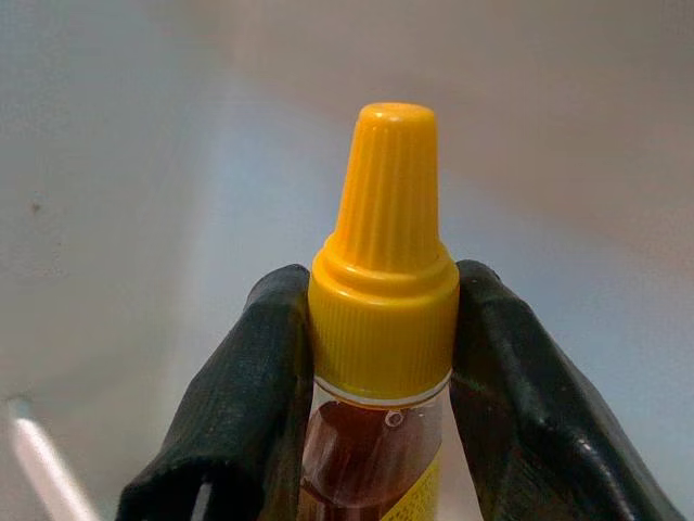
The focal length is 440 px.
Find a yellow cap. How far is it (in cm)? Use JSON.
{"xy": [384, 274], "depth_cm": 7.0}
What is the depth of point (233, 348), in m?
0.065
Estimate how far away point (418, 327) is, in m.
0.072
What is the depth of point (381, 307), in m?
0.070
